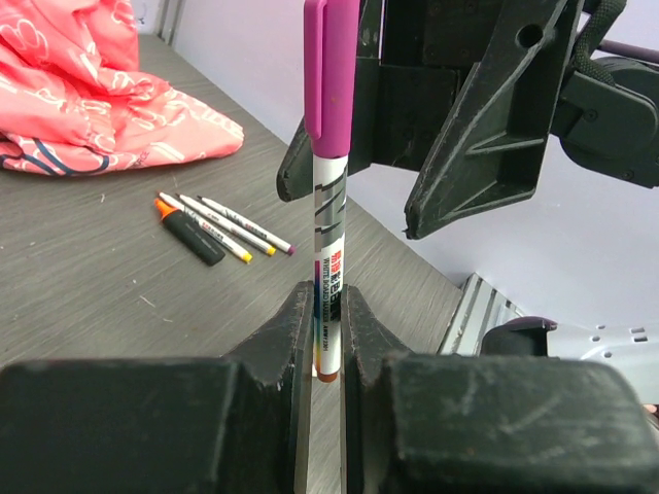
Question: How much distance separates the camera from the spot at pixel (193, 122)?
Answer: 52.5 centimetres.

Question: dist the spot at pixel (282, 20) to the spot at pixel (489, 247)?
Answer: 49.5 centimetres.

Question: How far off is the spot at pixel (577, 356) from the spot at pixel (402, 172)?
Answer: 39.9 centimetres.

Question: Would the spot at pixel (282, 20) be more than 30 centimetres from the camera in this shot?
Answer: Yes.

